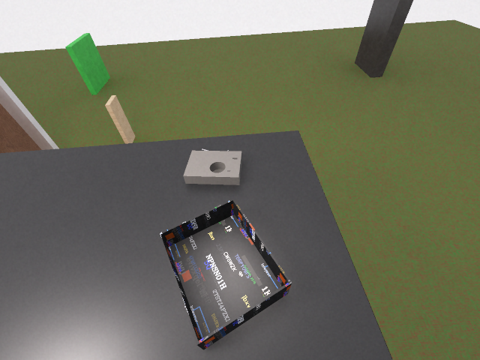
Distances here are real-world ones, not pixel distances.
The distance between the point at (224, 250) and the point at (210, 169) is 10 inches.
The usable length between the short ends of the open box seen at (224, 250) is 8 inches.
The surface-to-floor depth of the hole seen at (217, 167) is 1 inch.
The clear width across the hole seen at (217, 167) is 2 inches.
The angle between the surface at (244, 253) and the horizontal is 0 degrees.
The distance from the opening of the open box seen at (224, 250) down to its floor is 2 inches.
